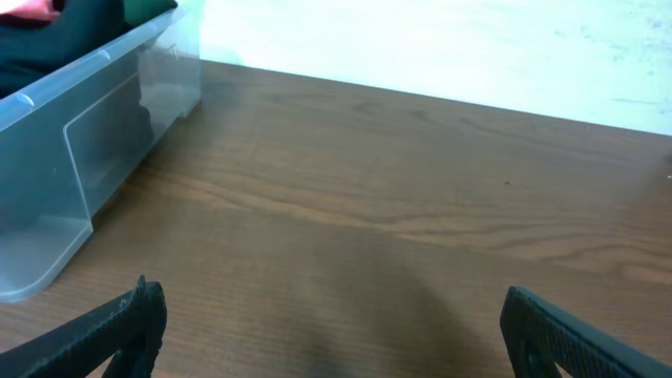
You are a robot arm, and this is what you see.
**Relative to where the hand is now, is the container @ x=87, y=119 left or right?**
Left.

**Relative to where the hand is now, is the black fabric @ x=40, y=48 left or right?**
Left.

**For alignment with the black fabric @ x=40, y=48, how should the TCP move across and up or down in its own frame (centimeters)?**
Left: 20 cm, then up: 6 cm.

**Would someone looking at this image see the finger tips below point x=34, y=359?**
No.

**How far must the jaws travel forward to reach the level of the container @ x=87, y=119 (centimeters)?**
19 cm.

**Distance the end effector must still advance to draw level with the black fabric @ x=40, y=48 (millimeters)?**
180 mm.

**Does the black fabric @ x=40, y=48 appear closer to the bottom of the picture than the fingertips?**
No.

